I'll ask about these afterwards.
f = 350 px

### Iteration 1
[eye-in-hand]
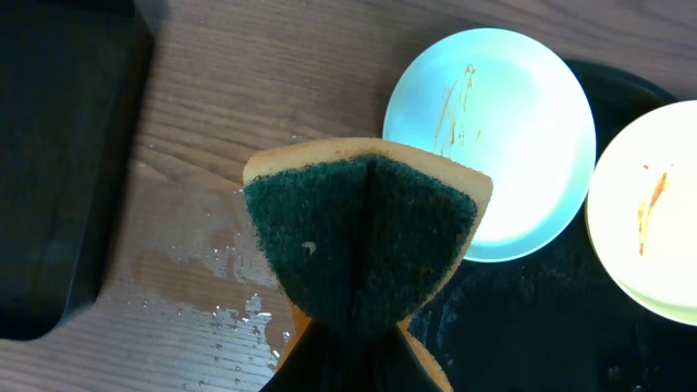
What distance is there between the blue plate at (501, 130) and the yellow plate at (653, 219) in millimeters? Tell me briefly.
roughly 157 millimeters
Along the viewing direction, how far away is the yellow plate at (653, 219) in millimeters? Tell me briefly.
That's 307 millimeters.
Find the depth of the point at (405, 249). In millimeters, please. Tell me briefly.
The point at (405, 249) sits about 68 millimeters away.

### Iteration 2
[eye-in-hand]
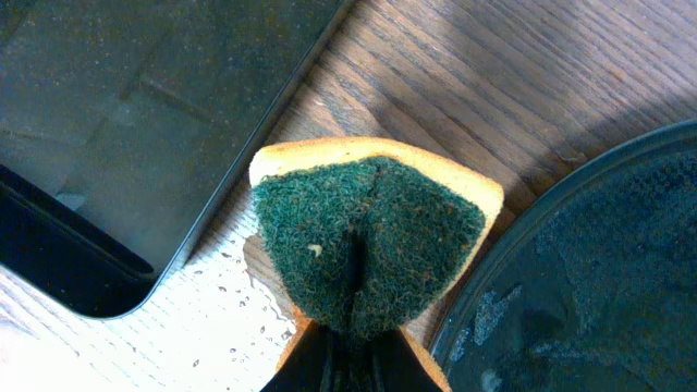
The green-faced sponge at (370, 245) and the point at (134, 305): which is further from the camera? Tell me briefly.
The point at (134, 305) is further away.
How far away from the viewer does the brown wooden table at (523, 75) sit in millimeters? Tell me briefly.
I'd say 189 millimeters.
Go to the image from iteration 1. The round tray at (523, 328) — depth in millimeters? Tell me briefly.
299 millimeters or so.
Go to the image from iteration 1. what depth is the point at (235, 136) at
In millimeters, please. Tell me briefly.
Roughly 304 millimeters from the viewpoint.
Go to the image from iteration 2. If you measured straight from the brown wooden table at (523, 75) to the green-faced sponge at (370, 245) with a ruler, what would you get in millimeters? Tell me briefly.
approx 162 millimeters
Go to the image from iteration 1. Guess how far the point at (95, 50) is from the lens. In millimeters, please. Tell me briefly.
That's 301 millimeters.
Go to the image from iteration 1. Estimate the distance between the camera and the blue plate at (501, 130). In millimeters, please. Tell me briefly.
Maybe 303 millimeters.
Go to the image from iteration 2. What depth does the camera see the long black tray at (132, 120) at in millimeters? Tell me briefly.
It's about 188 millimeters away.
